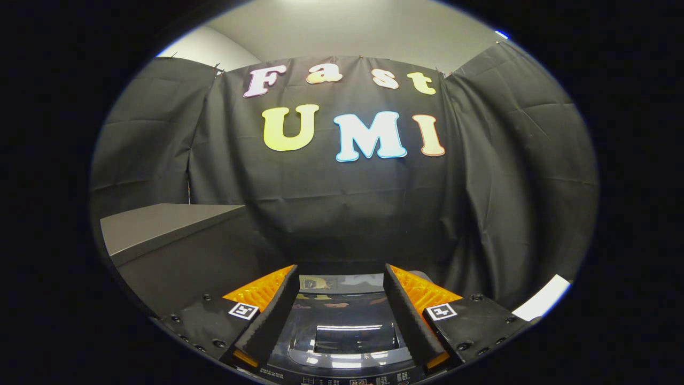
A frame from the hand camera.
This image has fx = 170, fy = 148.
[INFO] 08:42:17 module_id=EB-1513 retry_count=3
What's the length of the vector from point (x=317, y=124) to point (x=219, y=130)? Use inches. Round it. Number only.
23
Estimate depth: point (x=219, y=130). Use inches. Round it. Number only.
28
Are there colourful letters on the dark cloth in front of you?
Yes, there are.
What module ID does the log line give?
The log line gives the module ID as EB-1513.
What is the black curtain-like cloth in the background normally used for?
Cloth like that is normally used to cover a wall or make a plain backdrop.
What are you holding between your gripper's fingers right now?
Nothing that I can see.
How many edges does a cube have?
A cube has twelve edges.
What is the direct line distance between the black cloth wall at (x=332, y=203) and point (x=438, y=197)? Use inches. Round it. Number only.
23
